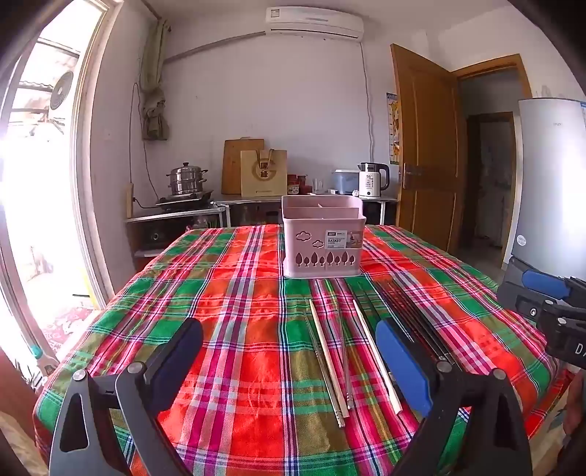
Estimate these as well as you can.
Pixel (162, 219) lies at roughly 127.0 cm from the camera.
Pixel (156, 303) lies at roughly 32.1 cm from the camera.
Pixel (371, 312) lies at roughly 30.4 cm from the camera.
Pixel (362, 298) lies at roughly 34.2 cm from the camera.
